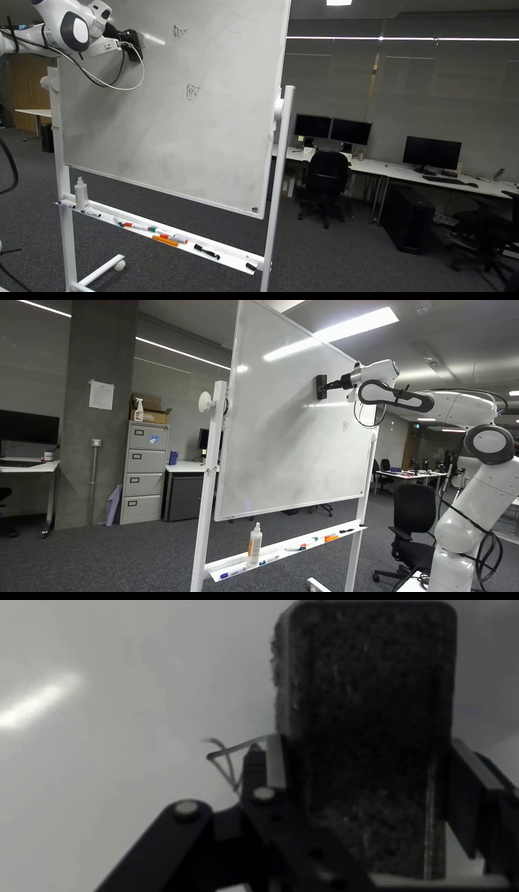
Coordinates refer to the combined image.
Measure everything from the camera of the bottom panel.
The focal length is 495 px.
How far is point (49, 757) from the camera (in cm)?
20.2
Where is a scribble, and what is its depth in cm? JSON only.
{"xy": [226, 753], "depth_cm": 20.2}
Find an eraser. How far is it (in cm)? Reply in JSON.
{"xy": [373, 669], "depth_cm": 14.8}
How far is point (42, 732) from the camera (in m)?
0.199
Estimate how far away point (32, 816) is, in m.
0.209
